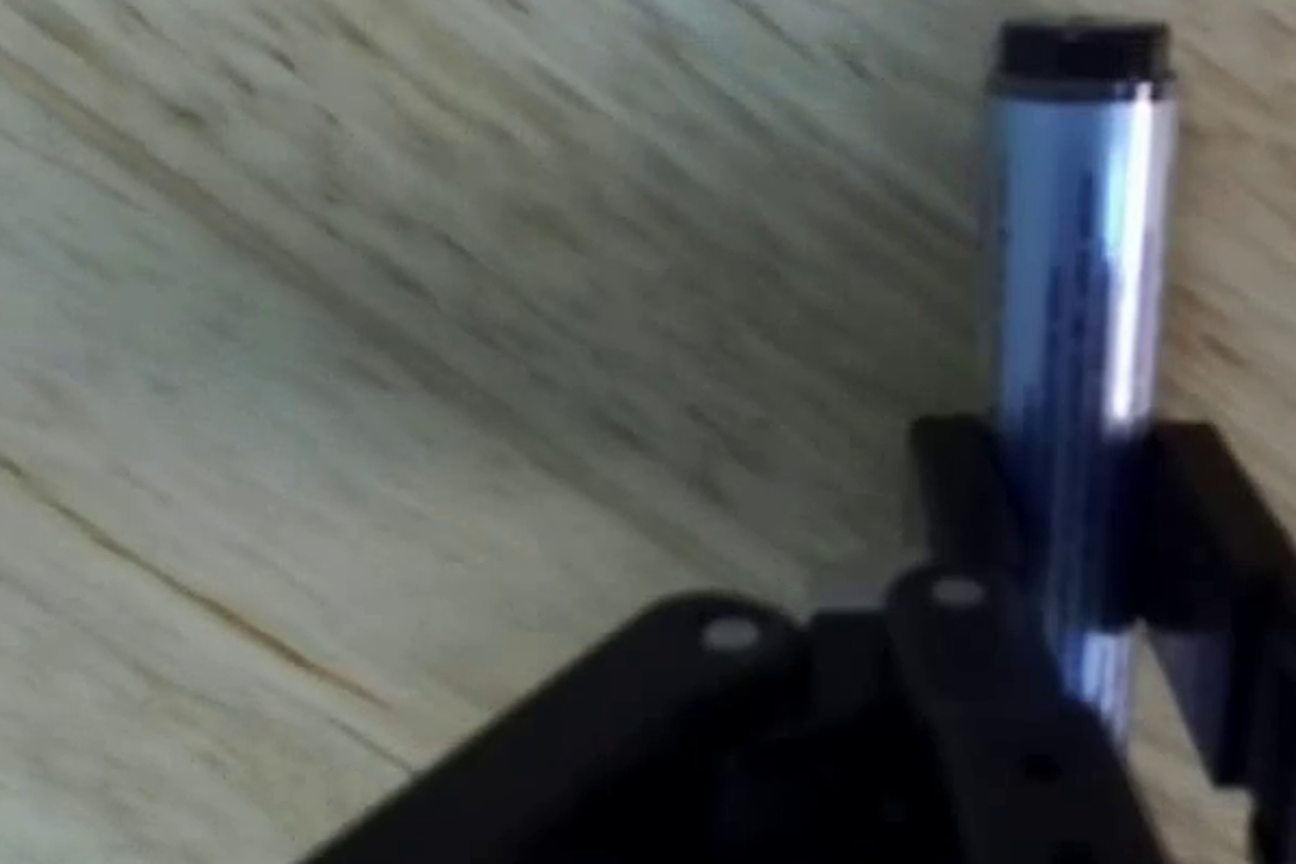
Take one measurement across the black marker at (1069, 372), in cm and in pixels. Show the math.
True size ≈ 1.6 cm
Edge pixels: (993, 368), (1156, 377)
Apparent size = √((1156 - 993)² + (377 - 368)²) = 163 px
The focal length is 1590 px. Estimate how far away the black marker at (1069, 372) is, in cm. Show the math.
Depth = focal length · true size / apparent size = 1590 · 1.6 / 163 = 15.6 cm
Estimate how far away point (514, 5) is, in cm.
16.8
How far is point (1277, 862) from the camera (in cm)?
13.0
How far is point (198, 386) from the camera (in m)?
0.181
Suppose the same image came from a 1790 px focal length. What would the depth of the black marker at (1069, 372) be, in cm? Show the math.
Depth = focal length · true size / apparent size = 1790 · 1.6 / 163 = 17.6 cm
